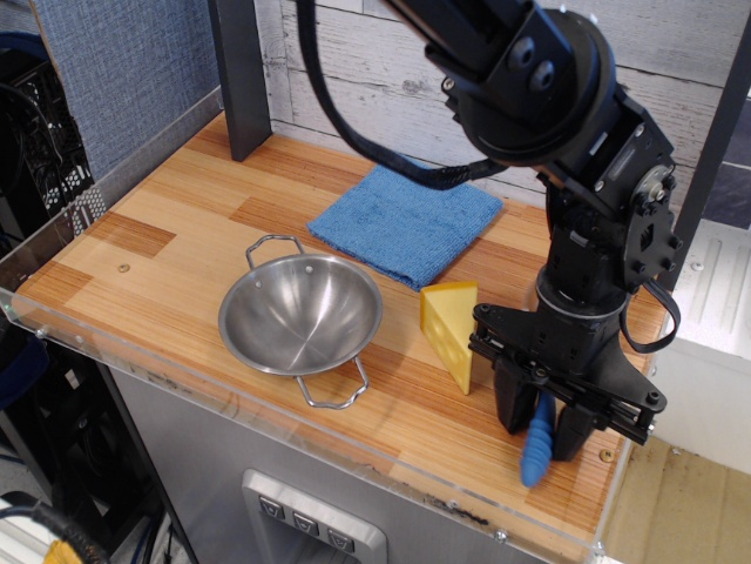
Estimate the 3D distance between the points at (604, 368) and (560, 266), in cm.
6.6
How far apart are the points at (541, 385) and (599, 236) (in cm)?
10.5
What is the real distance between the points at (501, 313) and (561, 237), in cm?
7.9
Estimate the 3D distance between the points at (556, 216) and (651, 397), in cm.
9.8
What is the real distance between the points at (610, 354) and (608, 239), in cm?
8.2
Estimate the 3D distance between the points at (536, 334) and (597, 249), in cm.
6.6
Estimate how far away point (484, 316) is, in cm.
37.3
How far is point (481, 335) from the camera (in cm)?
38.5
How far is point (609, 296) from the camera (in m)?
0.32
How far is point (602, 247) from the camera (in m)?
0.29
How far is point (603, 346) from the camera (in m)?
0.35
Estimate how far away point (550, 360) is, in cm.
34.7
